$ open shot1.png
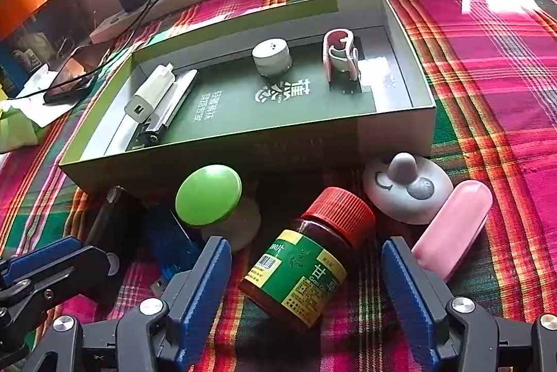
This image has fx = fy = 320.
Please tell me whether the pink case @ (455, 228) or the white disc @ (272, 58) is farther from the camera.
white disc
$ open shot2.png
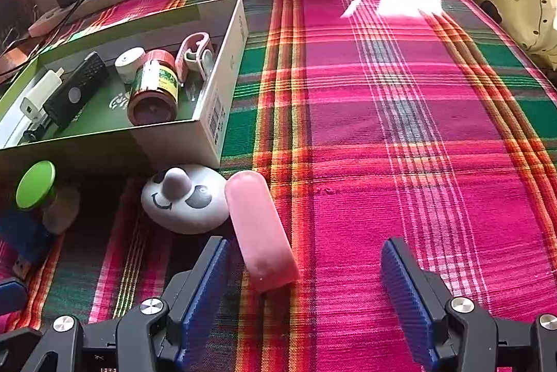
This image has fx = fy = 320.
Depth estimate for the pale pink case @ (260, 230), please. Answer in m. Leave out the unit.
0.114
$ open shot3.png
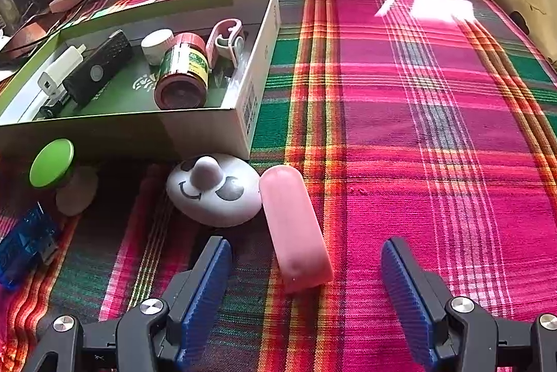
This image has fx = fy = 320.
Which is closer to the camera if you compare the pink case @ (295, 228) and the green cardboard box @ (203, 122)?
pink case
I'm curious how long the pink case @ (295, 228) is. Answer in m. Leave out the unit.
0.049
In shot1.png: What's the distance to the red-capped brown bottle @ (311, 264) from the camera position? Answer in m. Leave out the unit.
0.110
